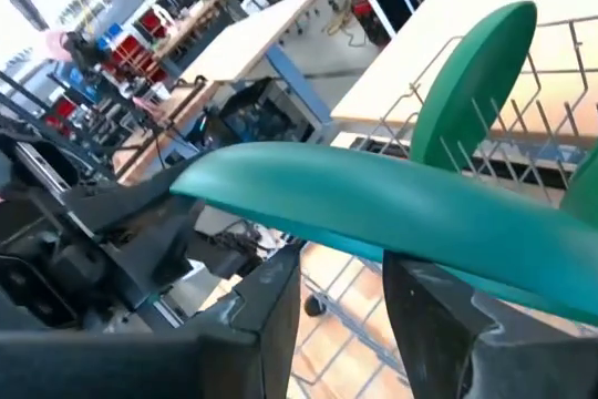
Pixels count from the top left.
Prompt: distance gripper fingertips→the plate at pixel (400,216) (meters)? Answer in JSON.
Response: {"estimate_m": 0.022}

